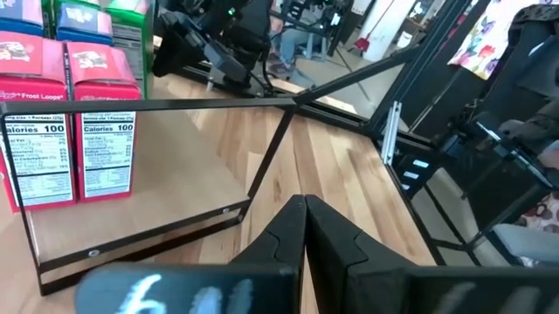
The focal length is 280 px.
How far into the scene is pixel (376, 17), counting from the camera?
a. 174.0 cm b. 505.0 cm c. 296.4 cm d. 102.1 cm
b.
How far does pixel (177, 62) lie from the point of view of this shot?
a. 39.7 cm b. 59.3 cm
a.
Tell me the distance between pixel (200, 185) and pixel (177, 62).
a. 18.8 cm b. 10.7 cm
a.
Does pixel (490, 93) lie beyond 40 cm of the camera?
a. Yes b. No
a.
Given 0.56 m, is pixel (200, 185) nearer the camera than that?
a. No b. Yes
b.
